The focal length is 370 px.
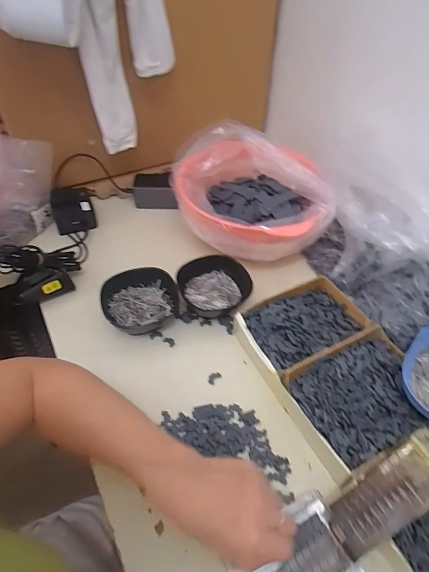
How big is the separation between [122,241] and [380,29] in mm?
533

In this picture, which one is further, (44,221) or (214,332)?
(44,221)

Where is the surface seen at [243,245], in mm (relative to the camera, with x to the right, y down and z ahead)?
(45, -63, 571)

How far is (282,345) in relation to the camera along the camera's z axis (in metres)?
0.490

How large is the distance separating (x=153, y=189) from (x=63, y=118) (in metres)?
0.191

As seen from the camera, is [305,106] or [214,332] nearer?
[214,332]

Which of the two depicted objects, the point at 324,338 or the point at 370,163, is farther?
the point at 370,163

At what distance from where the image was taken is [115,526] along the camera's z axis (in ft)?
1.219

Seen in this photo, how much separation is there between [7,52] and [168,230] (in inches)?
14.40

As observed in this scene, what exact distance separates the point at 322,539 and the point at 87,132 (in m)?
0.685

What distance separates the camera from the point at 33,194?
2.091 ft

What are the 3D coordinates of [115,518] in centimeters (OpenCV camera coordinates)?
(-10.1, 23.8, 37.4)

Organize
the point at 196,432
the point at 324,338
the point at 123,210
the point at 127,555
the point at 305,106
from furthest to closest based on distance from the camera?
the point at 123,210 > the point at 305,106 > the point at 324,338 > the point at 196,432 > the point at 127,555

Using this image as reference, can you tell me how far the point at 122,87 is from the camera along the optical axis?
0.637 metres

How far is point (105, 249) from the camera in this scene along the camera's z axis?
2.335 feet

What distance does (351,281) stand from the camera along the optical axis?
58.0 centimetres

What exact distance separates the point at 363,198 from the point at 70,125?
19.90 inches

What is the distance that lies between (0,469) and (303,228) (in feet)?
2.805

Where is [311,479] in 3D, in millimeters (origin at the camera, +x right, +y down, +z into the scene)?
(109, 218, 412)

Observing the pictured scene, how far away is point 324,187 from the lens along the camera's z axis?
59.8cm

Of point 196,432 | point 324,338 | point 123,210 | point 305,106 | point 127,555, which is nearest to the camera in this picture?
point 127,555

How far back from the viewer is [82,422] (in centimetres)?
33.8

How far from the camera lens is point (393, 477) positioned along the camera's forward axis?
1.168 feet
